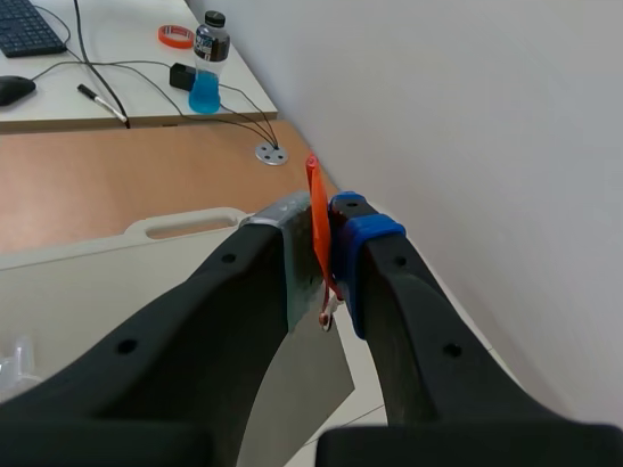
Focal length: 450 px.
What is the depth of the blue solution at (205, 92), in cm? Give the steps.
Physical span ≈ 8.9 cm
Opposite edges: (205, 72), (205, 113)
Span in the image = 113 − 72 = 41 px
Distance from the camera = focal length × physical span / span in the image = 450 × 8.9 / 41 = 97.7 cm
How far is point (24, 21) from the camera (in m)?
0.966
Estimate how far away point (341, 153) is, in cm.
95.7
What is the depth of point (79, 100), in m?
0.871
